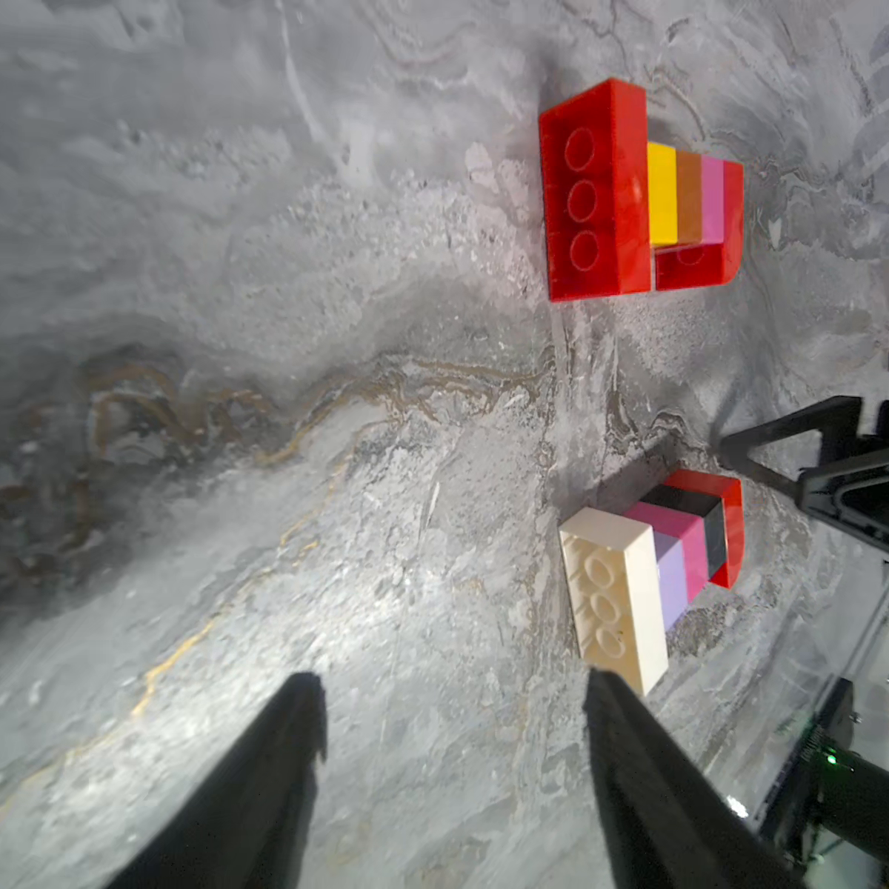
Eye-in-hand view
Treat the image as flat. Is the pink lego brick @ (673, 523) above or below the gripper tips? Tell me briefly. In the image, the pink lego brick @ (673, 523) is above the gripper tips.
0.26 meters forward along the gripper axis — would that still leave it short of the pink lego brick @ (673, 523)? no
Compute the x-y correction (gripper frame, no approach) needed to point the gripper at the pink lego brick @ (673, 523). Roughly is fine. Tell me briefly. It's 0.10 meters to the right and 0.05 meters down.
